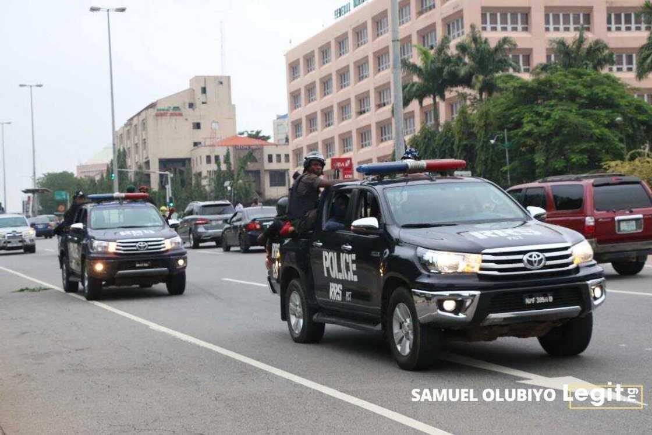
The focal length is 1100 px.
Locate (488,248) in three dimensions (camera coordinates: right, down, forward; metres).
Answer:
(1.32, 0.25, 8.91)

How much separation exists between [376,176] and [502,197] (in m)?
1.31

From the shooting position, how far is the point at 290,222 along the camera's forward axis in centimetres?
1202

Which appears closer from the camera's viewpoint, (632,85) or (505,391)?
(505,391)

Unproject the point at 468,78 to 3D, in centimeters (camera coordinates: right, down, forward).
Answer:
(867, -841, 6656)

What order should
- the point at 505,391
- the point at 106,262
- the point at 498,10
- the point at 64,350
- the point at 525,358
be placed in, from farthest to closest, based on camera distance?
the point at 498,10 > the point at 106,262 > the point at 64,350 > the point at 525,358 > the point at 505,391

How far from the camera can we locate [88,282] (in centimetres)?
1911

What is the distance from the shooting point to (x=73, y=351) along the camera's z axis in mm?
11953

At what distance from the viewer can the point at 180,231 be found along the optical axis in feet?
143

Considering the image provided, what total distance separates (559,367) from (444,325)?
1.18m

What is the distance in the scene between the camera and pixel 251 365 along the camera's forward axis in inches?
404

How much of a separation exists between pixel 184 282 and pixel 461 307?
447 inches

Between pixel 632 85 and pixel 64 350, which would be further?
pixel 632 85

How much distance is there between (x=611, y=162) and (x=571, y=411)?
35.1 metres

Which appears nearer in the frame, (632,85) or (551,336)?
(551,336)

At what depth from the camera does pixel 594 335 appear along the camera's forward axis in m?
11.4

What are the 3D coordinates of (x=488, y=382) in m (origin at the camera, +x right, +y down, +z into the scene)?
(1.29, 1.31, 8.72)

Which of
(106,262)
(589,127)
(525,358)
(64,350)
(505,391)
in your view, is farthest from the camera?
(589,127)

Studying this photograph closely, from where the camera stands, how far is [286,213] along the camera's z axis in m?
12.3

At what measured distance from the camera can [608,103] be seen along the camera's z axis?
53.6m

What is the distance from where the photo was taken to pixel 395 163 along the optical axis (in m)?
10.6

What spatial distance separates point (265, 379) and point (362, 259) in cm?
155

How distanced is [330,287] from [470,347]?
1.51 metres
